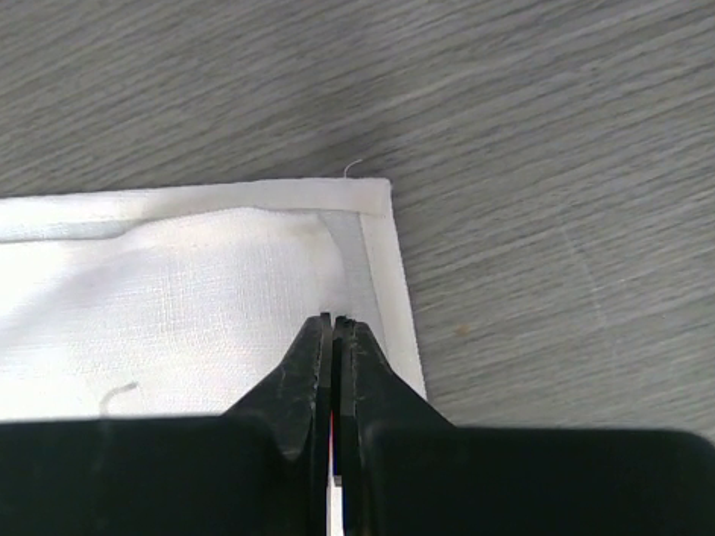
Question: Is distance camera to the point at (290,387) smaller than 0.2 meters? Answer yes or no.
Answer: yes

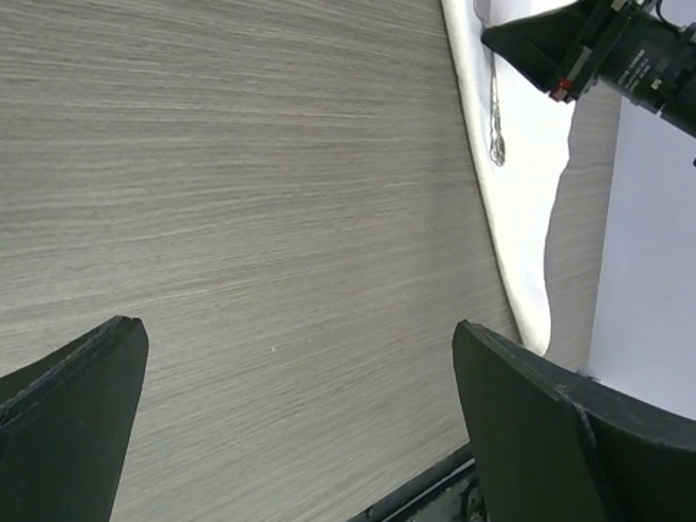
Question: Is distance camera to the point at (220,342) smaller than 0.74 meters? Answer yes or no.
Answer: yes

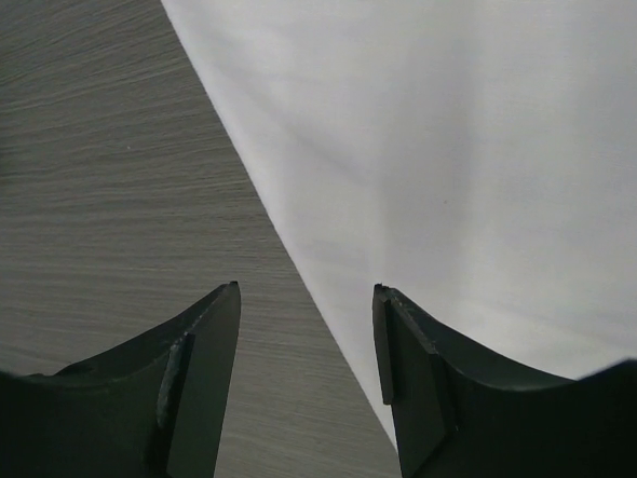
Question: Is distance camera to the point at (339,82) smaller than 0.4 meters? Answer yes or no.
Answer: yes

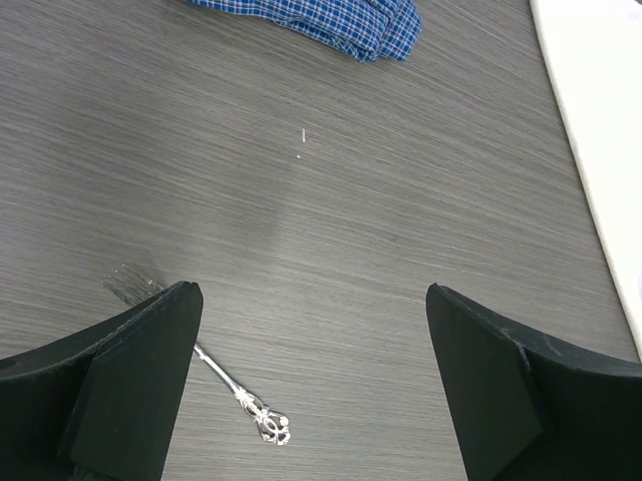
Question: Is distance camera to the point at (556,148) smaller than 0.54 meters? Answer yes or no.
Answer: yes

